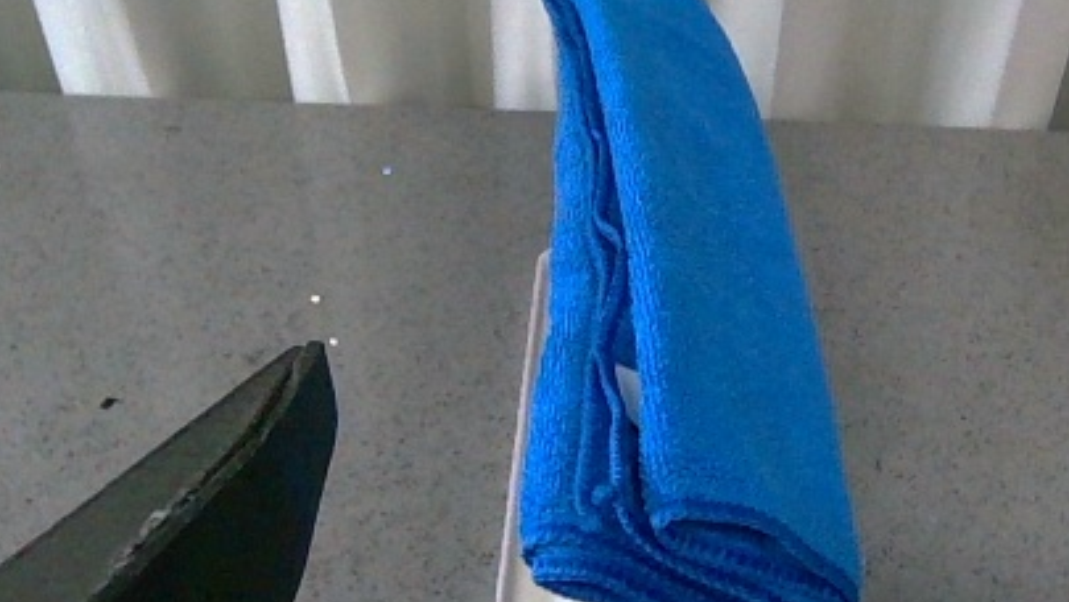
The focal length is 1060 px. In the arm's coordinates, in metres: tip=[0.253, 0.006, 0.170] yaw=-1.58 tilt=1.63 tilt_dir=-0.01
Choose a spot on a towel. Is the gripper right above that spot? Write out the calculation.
Towel: at (692, 286)
Spot straight below the gripper: below the image
Gap right in the image: about 0.006 m
Gap up in the image: about 0.199 m
Image right, in the arm's axes = (cos(yaw), sin(yaw)) = (cos(-1.58), sin(-1.58)) = (-0.009, -1.000)
Image up, in the arm's axes = (-sin(yaw), cos(yaw)) = (1.000, -0.009)
Move = gap right * image right + gap up * image up = 0.006 * (-0.009, -1.000) + 0.199 * (1.000, -0.009) = (0.199, -0.008) m
New position = tip + move = (0.253, 0.006) + (0.199, -0.008) = (0.452, -0.002) m
Distance to move = sqrt(0.199^2 + (-0.008)^2) = 0.199 m
Lined up (within 0.02 m)? 0.199 >= 0.02, so no
